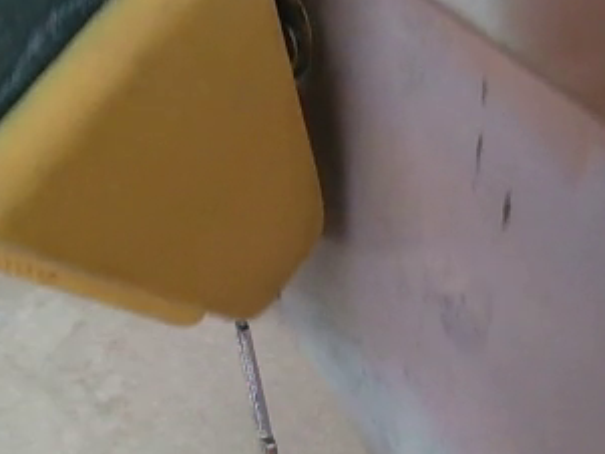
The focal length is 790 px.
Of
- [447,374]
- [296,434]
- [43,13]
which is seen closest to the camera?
[43,13]

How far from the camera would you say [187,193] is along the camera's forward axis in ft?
0.237

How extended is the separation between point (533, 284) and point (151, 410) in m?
0.145

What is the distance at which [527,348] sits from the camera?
69 mm

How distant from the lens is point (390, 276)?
3.41 inches

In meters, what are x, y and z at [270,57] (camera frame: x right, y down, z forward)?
(-0.003, -0.016, 0.073)

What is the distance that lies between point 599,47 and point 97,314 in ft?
0.591

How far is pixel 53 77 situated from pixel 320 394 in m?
0.140

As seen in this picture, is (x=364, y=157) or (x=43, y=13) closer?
(x=43, y=13)

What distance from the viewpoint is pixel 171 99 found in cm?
6.6

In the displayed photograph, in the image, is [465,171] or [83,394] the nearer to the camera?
[465,171]

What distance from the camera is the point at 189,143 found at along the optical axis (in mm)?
70

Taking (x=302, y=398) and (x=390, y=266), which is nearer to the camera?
(x=390, y=266)

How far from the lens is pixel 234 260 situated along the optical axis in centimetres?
8.1

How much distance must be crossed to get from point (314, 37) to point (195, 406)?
0.414 ft

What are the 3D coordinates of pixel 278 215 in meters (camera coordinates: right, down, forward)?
(-0.003, -0.001, 0.084)

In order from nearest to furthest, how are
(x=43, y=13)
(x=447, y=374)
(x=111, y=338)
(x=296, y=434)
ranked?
(x=43, y=13) < (x=447, y=374) < (x=296, y=434) < (x=111, y=338)

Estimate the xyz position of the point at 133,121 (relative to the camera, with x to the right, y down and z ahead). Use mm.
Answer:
(-14, -9, 64)

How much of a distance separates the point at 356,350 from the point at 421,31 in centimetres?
4.3

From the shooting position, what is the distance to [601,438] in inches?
2.52

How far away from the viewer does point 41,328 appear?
0.705ft

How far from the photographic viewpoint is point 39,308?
0.219 m
